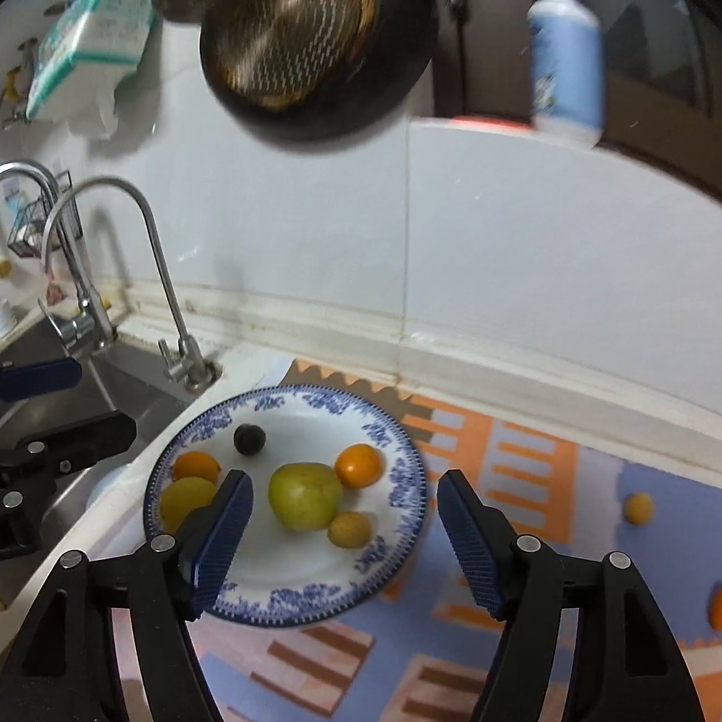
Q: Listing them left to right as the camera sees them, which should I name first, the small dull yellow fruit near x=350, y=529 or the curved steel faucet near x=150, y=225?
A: the curved steel faucet
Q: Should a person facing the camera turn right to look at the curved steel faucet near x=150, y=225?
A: yes
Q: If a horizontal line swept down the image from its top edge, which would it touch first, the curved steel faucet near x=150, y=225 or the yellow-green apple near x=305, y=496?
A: the curved steel faucet
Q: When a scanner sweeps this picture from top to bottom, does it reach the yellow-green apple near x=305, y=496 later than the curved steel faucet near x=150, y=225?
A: yes
